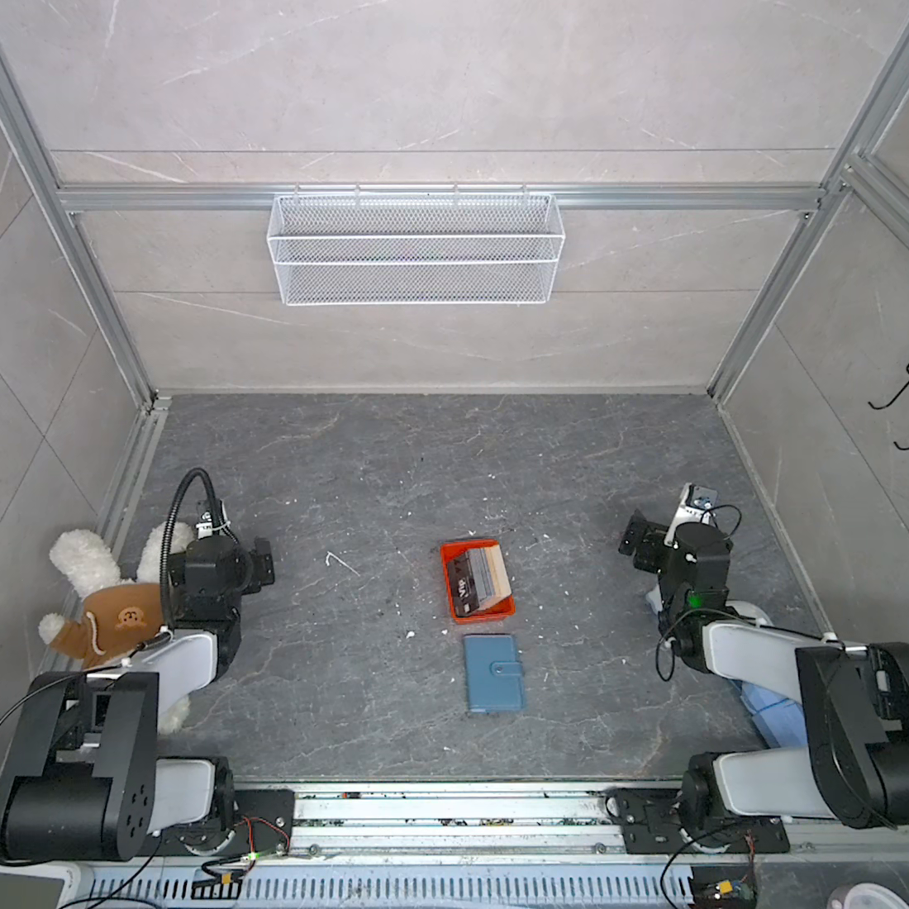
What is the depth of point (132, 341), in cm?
116.0
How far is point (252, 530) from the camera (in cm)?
103.0
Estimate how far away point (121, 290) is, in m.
1.086
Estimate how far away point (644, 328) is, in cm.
115.7
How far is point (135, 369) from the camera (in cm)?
119.5
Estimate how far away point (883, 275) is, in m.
0.858
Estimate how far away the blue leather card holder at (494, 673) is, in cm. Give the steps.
Real span ≈ 11.4 cm
Edges: (494, 632), (494, 714)
Apparent span = 714 - 632 = 82 px
Focal length ≈ 600 px
Depth = focal length * real span / apparent span = 600 * 11.4 / 82 = 83.4 cm
